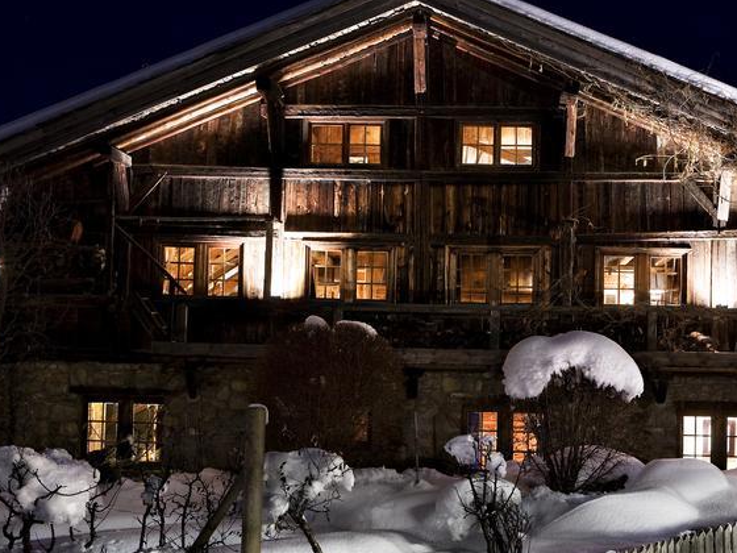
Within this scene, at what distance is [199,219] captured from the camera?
22944 millimetres

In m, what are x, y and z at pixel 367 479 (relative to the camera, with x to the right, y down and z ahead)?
(0.00, 3.40, 19.47)

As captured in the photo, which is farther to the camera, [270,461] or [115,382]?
[115,382]

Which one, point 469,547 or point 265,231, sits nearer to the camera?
point 469,547

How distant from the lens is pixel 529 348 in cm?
1801

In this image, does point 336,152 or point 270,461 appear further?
point 336,152

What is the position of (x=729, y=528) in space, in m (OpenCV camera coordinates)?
(4.22, 2.95, 13.35)

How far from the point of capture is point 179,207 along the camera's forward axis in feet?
76.3

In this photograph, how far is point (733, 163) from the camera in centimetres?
2112

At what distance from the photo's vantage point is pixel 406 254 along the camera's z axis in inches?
893

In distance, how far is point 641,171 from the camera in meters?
22.0

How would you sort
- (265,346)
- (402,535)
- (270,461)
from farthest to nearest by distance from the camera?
(265,346) > (402,535) > (270,461)

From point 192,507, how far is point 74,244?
899cm

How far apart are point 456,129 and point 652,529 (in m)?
10.2

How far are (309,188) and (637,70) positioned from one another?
6749 millimetres

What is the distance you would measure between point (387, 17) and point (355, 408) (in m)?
8.18

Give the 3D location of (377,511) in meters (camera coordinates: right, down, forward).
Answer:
(0.13, 3.46, 17.18)

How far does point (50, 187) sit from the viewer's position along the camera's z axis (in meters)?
23.5

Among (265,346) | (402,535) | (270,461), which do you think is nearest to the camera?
(270,461)

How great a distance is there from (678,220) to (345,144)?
6730 mm

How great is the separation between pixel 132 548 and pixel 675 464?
8202mm

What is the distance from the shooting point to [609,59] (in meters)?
21.3

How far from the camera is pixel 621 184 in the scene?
22.2 meters
